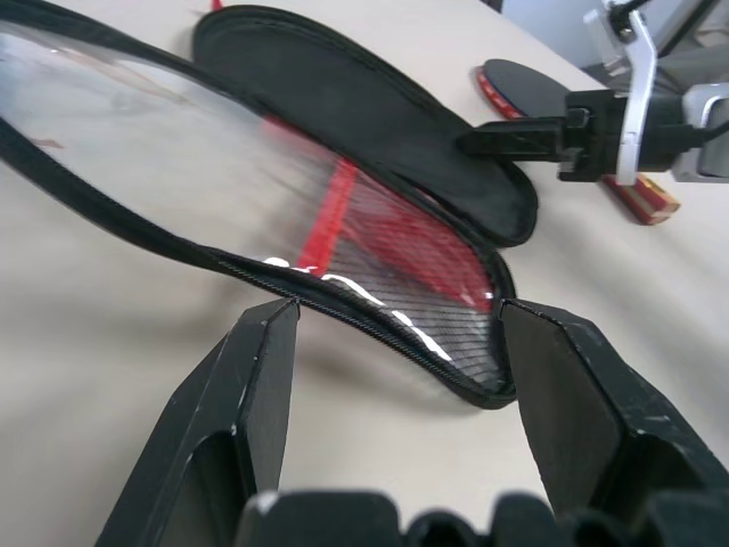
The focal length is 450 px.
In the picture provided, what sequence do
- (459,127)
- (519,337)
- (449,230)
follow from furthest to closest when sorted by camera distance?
(459,127)
(449,230)
(519,337)

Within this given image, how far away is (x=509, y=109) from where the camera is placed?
0.419m

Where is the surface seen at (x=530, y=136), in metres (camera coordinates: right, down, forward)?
(0.111, -0.093, 0.300)

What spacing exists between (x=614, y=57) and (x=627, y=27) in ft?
0.058

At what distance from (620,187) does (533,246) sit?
14.8 cm

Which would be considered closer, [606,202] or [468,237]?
[468,237]

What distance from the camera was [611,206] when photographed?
1.315ft

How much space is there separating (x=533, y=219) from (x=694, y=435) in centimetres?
27.8

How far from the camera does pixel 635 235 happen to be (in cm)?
38.3

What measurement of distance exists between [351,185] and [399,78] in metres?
0.167

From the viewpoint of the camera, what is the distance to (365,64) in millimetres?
363

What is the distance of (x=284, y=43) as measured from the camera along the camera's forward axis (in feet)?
1.090

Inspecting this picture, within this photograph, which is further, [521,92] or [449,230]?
[521,92]

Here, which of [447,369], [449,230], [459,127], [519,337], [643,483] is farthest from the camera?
[459,127]

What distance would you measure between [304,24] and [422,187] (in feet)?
0.574

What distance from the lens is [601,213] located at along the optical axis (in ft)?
1.272

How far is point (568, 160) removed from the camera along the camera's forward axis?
29.5 cm

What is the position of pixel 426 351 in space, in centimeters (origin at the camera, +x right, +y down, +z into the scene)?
(2.5, 3.1, 18.0)

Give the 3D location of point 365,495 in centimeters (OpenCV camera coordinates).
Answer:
(0.0, 2.8, 5.7)

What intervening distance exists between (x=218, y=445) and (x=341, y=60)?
13.78 inches

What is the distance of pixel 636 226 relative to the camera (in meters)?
0.394

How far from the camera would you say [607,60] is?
0.948ft
